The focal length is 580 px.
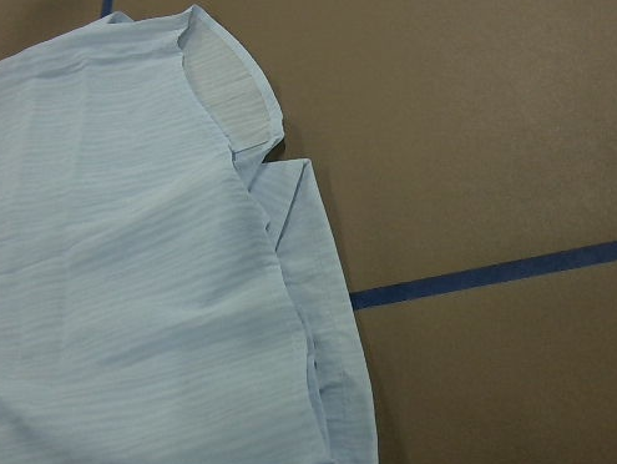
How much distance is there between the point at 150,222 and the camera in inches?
14.81

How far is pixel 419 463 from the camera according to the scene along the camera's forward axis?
265 mm

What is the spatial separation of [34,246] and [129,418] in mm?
153

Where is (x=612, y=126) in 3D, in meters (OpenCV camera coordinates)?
(0.163, -0.056, 0.299)

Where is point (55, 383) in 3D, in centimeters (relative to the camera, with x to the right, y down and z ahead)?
(-14.5, 8.7, 34.2)

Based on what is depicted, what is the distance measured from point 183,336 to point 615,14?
1.021 feet

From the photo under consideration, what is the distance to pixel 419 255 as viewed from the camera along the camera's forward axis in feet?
1.003

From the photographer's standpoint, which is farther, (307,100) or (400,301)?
(307,100)

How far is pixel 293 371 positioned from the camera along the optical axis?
0.975 ft

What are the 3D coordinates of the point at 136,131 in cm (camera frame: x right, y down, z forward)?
(-12.2, -7.2, 41.7)

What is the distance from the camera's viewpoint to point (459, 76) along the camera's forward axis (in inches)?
13.54

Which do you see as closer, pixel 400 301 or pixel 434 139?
pixel 400 301

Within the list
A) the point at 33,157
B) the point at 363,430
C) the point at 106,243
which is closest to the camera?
the point at 363,430

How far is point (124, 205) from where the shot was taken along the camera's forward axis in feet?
1.281

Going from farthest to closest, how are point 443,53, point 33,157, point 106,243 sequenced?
1. point 33,157
2. point 106,243
3. point 443,53

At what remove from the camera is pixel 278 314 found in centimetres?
31.3

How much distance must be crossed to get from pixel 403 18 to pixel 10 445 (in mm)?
351

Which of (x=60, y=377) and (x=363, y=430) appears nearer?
(x=363, y=430)

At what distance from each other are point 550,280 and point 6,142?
1.326 feet

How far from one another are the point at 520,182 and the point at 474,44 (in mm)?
102

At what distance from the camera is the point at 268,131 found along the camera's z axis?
0.375m

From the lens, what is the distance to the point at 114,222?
387 millimetres

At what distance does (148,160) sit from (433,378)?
0.241 metres
